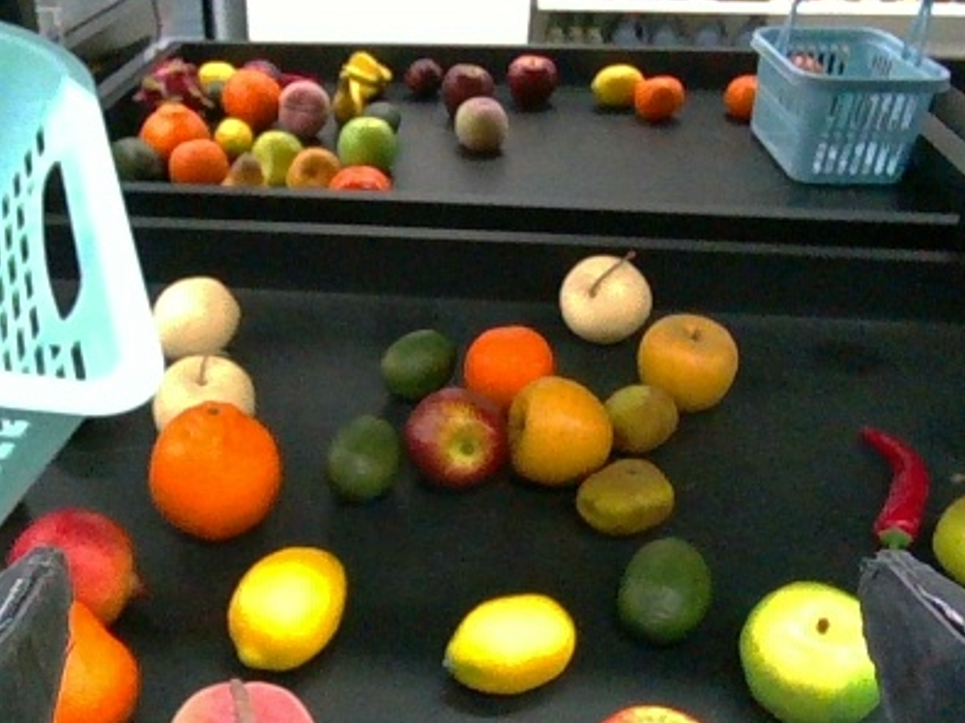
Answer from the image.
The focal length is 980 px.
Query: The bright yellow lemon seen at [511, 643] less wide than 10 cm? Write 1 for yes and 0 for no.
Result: 1
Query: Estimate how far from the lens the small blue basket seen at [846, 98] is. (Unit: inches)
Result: 59.0 in
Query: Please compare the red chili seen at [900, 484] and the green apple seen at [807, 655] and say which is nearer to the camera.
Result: The green apple
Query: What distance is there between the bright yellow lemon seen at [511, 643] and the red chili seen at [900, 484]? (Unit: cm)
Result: 40.2 cm
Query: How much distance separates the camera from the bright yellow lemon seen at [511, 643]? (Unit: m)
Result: 0.607 m
